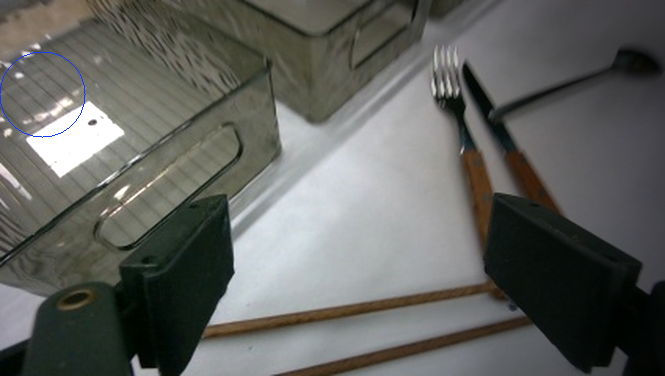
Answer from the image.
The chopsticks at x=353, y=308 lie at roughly 18 centimetres from the camera.
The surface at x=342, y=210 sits 22 centimetres from the camera.
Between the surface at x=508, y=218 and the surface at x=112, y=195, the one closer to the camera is the surface at x=508, y=218.
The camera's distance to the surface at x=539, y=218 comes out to 8 centimetres.
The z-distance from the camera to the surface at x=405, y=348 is 18 centimetres.
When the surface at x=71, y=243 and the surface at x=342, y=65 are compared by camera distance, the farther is the surface at x=342, y=65.
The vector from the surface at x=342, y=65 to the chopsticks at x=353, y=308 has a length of 15 centimetres.
